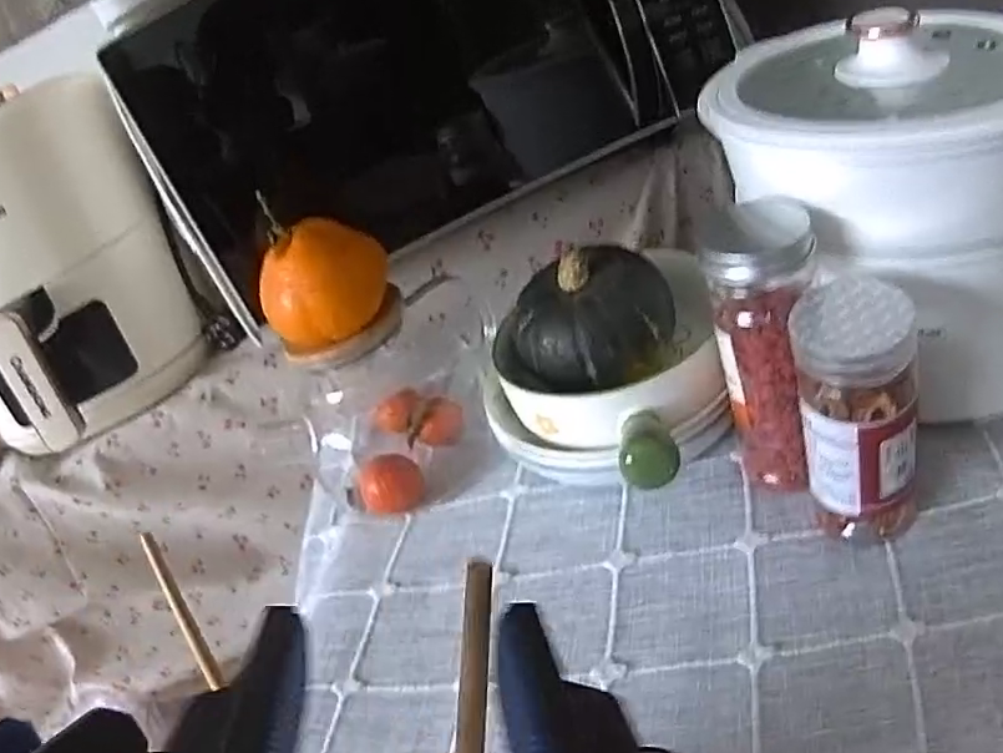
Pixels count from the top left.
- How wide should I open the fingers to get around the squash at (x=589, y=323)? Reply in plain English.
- It's about 9.9 cm across.
